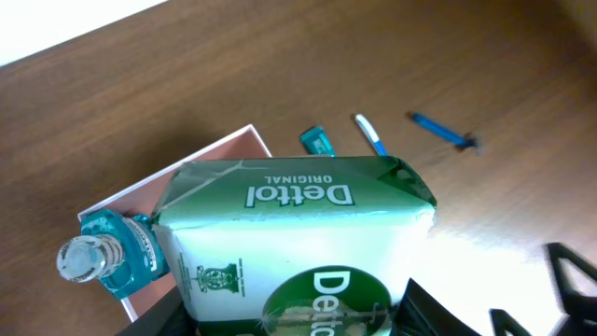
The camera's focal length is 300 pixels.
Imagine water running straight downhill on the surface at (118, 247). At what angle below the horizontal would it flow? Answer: 90 deg
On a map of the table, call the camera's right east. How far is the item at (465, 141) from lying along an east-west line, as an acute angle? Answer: 17 deg
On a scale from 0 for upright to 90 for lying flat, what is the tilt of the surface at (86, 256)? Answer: 89 deg
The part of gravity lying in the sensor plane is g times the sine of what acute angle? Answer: 15 deg
